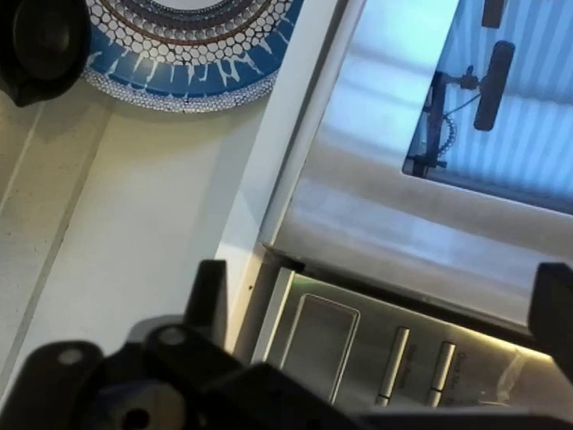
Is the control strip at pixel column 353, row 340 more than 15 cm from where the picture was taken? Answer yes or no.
Yes.

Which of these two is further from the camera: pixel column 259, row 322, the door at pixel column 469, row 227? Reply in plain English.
Of pixel column 259, row 322 and the door at pixel column 469, row 227, the one farther from the camera is pixel column 259, row 322.

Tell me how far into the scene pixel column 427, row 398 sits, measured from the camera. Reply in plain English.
Relative to the camera, pixel column 427, row 398 sits at a depth of 26.0 cm.

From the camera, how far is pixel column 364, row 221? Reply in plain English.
Pixel column 364, row 221 has a depth from the camera of 24.6 cm.

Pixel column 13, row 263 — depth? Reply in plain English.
In this image, the depth of pixel column 13, row 263 is roughly 75.2 cm.

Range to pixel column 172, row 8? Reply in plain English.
Relative to the camera, pixel column 172, row 8 sits at a depth of 69.9 cm.

